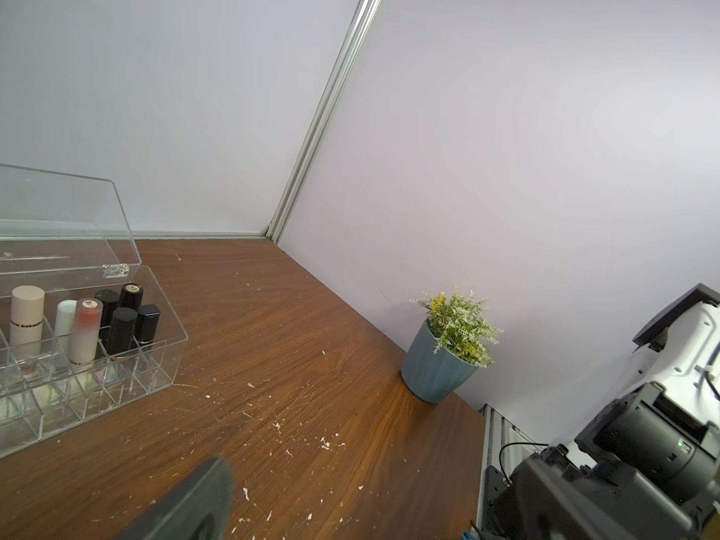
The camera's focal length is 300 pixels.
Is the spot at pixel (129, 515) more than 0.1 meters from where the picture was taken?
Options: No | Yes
Yes
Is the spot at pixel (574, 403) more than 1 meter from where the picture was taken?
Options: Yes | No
No
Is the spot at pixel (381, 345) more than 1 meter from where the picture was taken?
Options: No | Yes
No
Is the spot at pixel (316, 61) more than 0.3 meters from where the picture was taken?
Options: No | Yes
Yes
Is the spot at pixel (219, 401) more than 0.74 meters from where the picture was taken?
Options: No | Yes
No
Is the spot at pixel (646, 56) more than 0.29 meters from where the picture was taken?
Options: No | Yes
Yes
